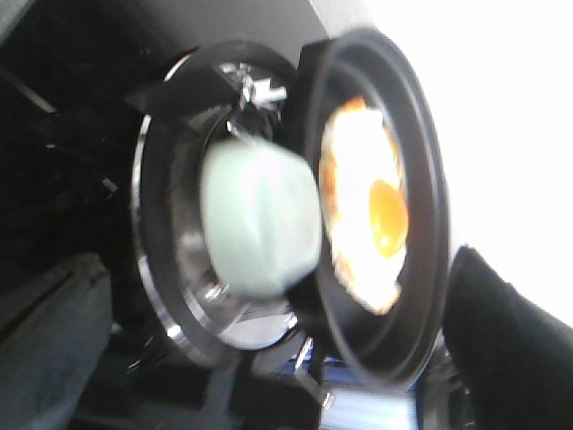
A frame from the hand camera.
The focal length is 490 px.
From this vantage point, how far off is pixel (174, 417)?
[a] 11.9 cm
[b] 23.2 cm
b
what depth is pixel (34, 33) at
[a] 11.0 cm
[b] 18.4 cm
b
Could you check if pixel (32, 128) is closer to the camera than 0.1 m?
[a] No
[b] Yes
a
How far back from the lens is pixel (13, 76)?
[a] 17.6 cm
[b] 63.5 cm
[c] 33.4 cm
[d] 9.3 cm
a
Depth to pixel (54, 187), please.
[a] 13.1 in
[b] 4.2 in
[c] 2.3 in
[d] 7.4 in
d
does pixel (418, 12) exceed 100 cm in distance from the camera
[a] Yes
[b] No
b
